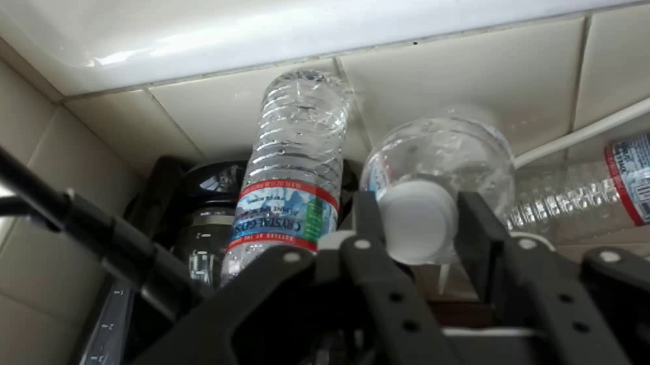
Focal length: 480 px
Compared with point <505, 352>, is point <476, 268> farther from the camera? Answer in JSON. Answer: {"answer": true}
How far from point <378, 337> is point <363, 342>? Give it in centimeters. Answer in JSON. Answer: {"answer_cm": 1.7}
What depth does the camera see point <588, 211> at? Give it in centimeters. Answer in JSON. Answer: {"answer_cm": 35.4}
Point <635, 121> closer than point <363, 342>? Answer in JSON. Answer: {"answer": false}
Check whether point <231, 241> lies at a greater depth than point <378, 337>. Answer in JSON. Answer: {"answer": true}
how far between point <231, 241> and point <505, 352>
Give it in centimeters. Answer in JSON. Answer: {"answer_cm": 20.0}
